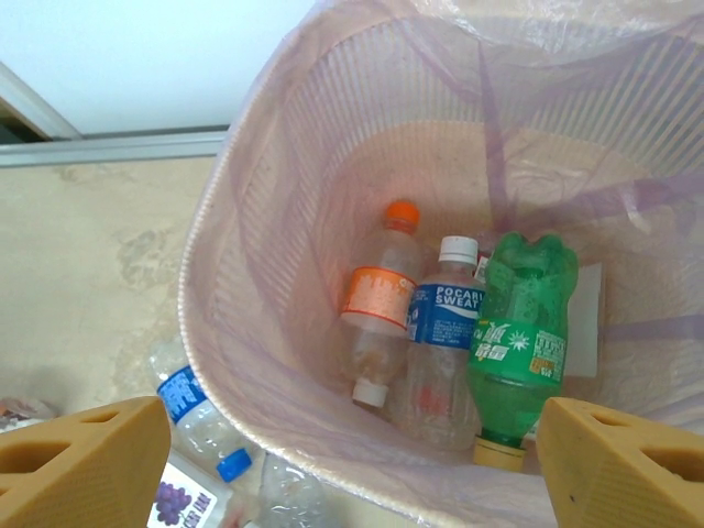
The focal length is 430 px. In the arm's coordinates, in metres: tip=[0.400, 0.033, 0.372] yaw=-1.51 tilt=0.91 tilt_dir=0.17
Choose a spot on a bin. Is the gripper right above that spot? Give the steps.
Bin: pixel (227, 230)
Spot straight below the gripper: (390, 441)
Offset right in the image ≈ -0.072 m
Offset up in the image ≈ 0.091 m
Image right, in the arm's axes = (cos(yaw), sin(yaw)) = (cos(-1.51), sin(-1.51)) = (0.061, -0.998)
Image up, in the arm's axes = (-sin(yaw), cos(yaw)) = (0.998, 0.061)
Move = offset right × image right + offset up × image up = -0.072 × (0.061, -0.998) + 0.091 × (0.998, 0.061) = (0.086, 0.077) m
New position = tip + move = (0.400, 0.033) + (0.086, 0.077) = (0.486, 0.110) m
Length of the move = √(0.086² + 0.077²) = 0.115 m
Lined up (within 0.02 m)? 0.115 ≥ 0.02, so no
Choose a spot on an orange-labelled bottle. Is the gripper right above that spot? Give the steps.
Orange-labelled bottle: pixel (380, 297)
Spot straight below the gripper: (390, 441)
Offset right in the image ≈ -0.013 m
Offset up in the image ≈ 0.113 m
Image right, in the arm's axes = (cos(yaw), sin(yaw)) = (cos(-1.51), sin(-1.51)) = (0.061, -0.998)
Image up, in the arm's axes = (-sin(yaw), cos(yaw)) = (0.998, 0.061)
Move = offset right × image right + offset up × image up = -0.013 × (0.061, -0.998) + 0.113 × (0.998, 0.061) = (0.112, 0.020) m
New position = tip + move = (0.400, 0.033) + (0.112, 0.020) = (0.512, 0.053) m
Length of the move = √(0.112² + 0.020²) = 0.114 m
Lined up (within 0.02 m)? 0.114 ≥ 0.02, so no
